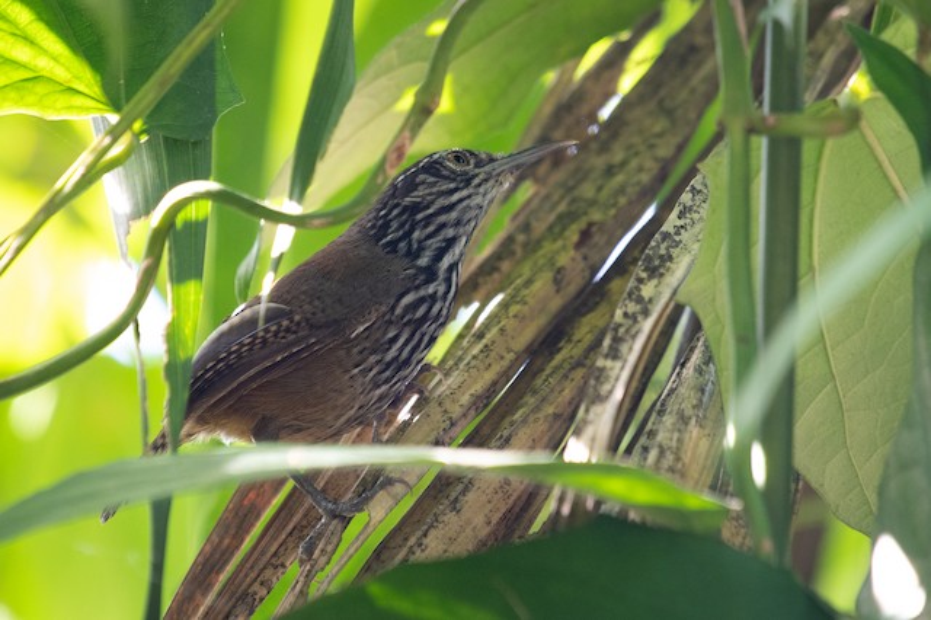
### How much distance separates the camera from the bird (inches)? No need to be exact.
15

